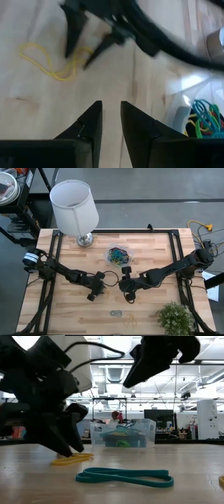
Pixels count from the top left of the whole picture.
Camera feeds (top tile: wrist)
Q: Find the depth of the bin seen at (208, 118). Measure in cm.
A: 26.7 centimetres
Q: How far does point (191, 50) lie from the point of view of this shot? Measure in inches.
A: 15.3 inches
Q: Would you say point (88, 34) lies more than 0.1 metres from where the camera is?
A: Yep
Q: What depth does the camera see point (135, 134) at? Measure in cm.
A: 8.1 centimetres
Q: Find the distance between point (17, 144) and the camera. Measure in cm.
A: 3.2 centimetres
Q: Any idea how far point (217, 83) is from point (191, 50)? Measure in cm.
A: 10.2 centimetres
